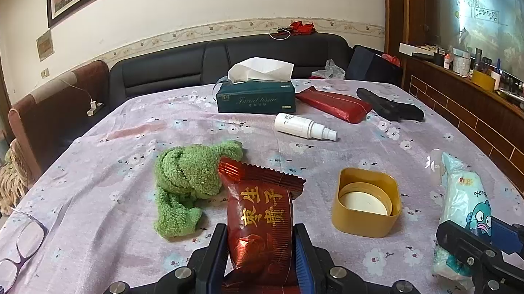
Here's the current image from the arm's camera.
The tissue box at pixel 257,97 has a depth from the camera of 38.7 centimeters.
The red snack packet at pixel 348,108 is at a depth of 38.9 centimeters.
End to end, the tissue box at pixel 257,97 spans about 14.3 centimeters.
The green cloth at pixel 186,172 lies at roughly 20.1 centimeters from the camera.
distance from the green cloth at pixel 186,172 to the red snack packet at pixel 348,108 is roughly 32.4 centimeters
